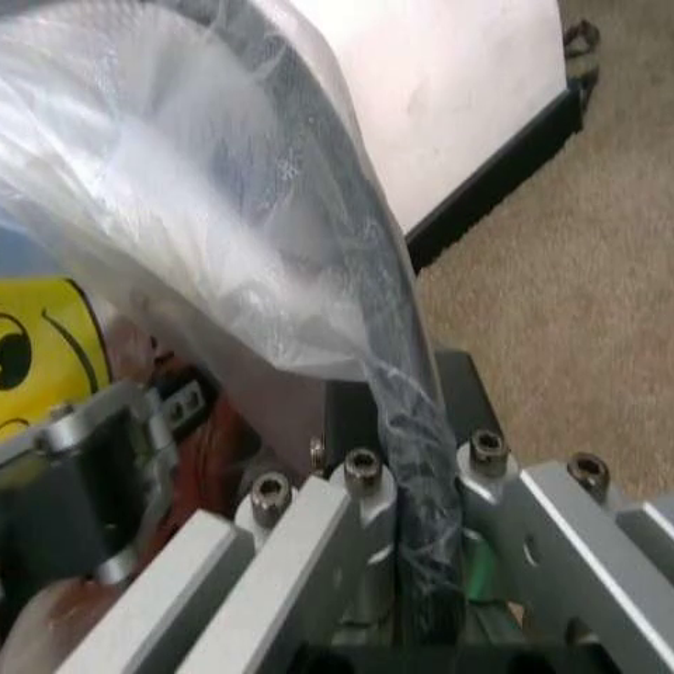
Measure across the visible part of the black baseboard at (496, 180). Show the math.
Actual size ≈ 4.6 cm
Edge pixels: (483, 166), (508, 193)
Size in pixels = √((508 - 483)² + (193 - 166)²) = 37 px
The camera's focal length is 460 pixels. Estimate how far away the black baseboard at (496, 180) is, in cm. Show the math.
Depth = focal length · actual size / size in pixels = 460 · 4.6 / 37 = 57.2 cm
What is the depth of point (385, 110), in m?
0.47
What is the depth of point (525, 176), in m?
0.56
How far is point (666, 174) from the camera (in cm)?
47.7
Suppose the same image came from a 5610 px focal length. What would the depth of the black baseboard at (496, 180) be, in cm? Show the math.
Depth = focal length · actual size / size in pixels = 5610 · 4.6 / 37 = 697.5 cm
